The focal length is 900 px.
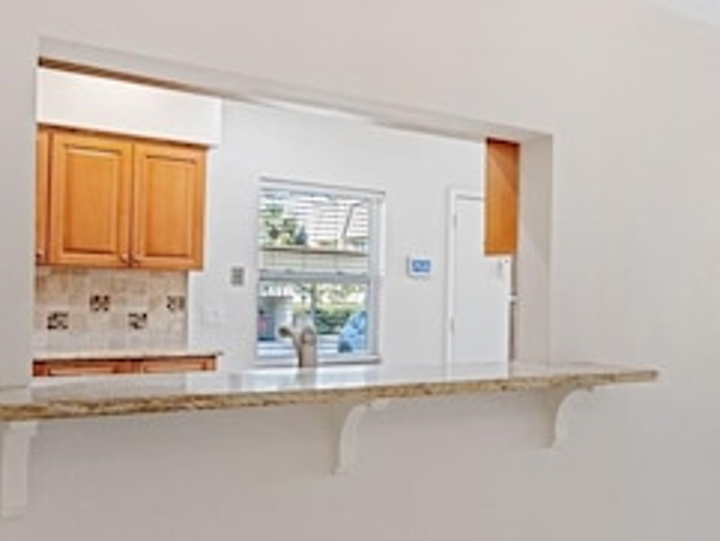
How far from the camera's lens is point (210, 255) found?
6130mm

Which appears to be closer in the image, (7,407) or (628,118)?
(7,407)

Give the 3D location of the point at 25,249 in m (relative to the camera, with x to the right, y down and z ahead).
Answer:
(-0.72, -0.04, 2.26)

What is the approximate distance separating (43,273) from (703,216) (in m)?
3.64

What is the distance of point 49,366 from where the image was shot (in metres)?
5.02

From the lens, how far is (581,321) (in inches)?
121

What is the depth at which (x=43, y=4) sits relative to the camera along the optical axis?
7.51 feet

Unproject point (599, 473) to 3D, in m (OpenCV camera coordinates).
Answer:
(0.86, 0.73, 3.11)

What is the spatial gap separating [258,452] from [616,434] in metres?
1.35

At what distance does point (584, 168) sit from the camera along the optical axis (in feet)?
10.2

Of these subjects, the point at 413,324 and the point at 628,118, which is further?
the point at 413,324

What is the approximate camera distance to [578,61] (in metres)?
3.10

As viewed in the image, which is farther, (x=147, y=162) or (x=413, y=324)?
(x=413, y=324)

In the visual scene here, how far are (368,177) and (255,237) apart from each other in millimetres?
987

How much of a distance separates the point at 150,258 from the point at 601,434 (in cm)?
319

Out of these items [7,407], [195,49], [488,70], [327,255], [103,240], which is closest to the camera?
[7,407]

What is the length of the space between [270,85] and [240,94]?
0.39ft

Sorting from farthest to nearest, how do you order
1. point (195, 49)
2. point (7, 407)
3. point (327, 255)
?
1. point (327, 255)
2. point (195, 49)
3. point (7, 407)

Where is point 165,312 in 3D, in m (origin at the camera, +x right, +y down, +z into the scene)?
(-1.10, 0.26, 5.86)

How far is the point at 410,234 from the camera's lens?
22.7 ft

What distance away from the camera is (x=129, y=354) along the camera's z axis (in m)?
5.47

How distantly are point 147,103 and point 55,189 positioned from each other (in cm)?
71

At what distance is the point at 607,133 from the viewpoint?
125 inches
